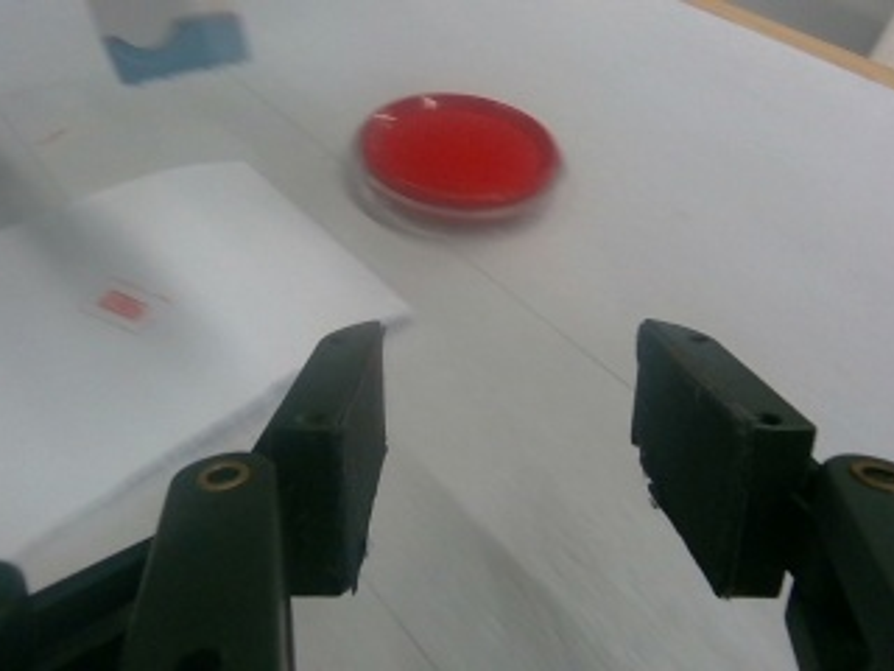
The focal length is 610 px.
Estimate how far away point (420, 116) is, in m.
0.24
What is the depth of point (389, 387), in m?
0.17
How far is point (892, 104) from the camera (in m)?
0.32
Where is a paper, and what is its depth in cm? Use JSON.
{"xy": [82, 339], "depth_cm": 16.3}
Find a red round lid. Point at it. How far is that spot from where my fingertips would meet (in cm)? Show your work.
Where the fingertips would meet: at (505, 370), depth ≈ 11.2 cm
Red round lid: at (459, 152), depth ≈ 22.9 cm
Ahead = object depth - fingertip depth = 22.9 - 11.2 = 11.7 cm
Right of the fingertips ≈ -0.8 cm
Down from the fingertips ≈ -7.5 cm
Straight-line distance = sqrt(ahead^2 + right^2 + down^2) = sqrt(11.7^2 + (-0.8)^2 + (-7.5)^2) = 13.9 cm
